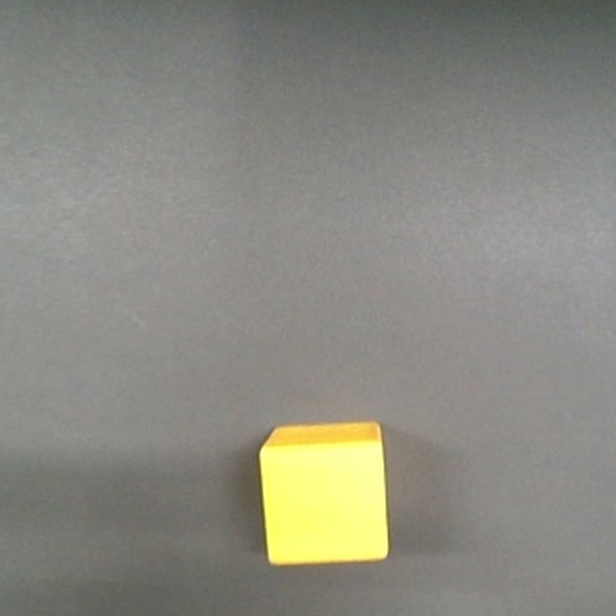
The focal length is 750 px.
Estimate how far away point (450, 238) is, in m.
0.334
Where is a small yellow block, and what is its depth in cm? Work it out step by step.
Location: (321, 471)
Edges: (264, 497), (384, 490)
Apparent span = √((384 − 264)² + (497 − 490)²) = 120 px
Physical span ≈ 4.8 cm
Depth = focal length × physical span ÷ apparent span = 750 × 4.8 ÷ 120 = 30.0 cm
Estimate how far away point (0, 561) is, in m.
0.359
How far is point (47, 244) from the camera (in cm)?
33.8
